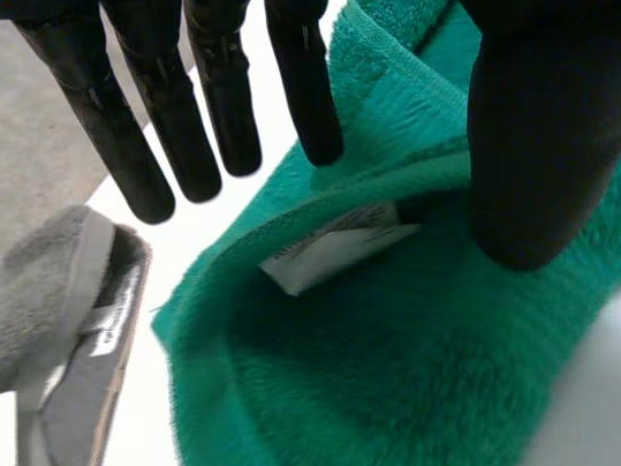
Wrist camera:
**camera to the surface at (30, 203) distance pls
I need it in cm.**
About 55.3 cm.

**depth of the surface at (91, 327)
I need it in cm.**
About 28.3 cm.

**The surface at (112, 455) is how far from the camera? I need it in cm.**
About 20.6 cm.

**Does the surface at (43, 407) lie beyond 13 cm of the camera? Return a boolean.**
True

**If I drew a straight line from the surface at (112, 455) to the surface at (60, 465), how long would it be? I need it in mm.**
About 28 mm.

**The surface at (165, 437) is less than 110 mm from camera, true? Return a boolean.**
False

